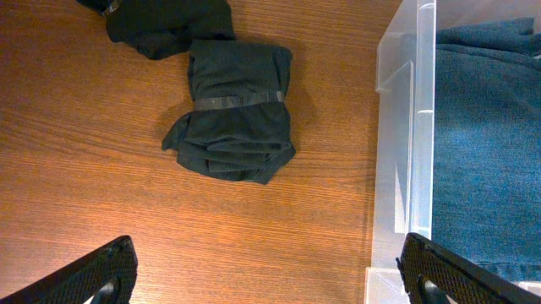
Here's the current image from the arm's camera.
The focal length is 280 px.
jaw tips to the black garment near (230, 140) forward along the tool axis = 0.19 metres
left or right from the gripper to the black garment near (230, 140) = left
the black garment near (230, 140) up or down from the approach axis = down
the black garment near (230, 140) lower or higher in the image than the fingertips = higher
